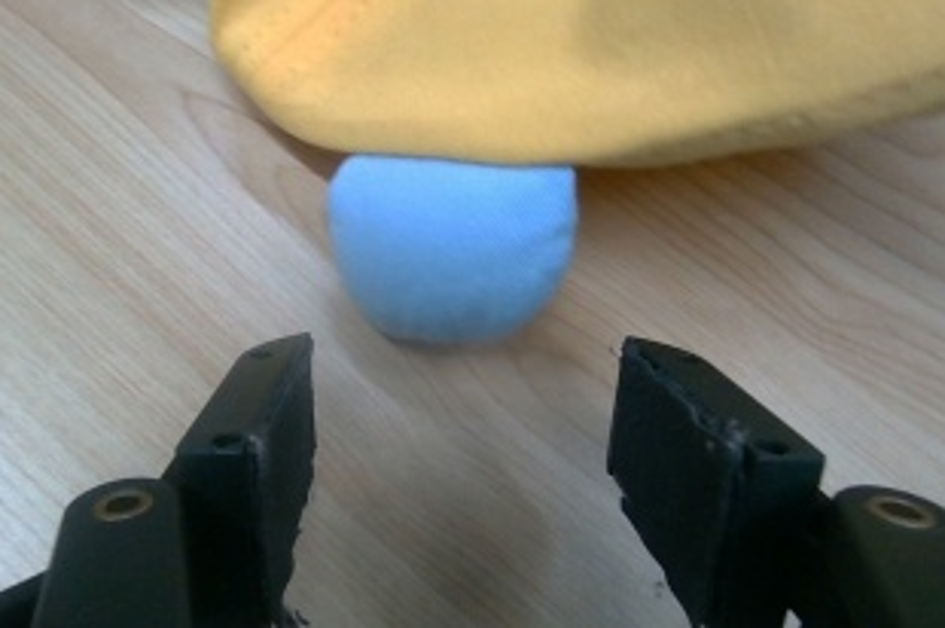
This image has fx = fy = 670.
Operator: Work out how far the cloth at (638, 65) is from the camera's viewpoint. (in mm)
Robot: 97
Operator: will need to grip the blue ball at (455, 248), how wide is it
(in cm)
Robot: 4.2
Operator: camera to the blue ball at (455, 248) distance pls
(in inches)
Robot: 4.3
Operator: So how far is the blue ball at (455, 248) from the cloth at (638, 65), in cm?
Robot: 3.8
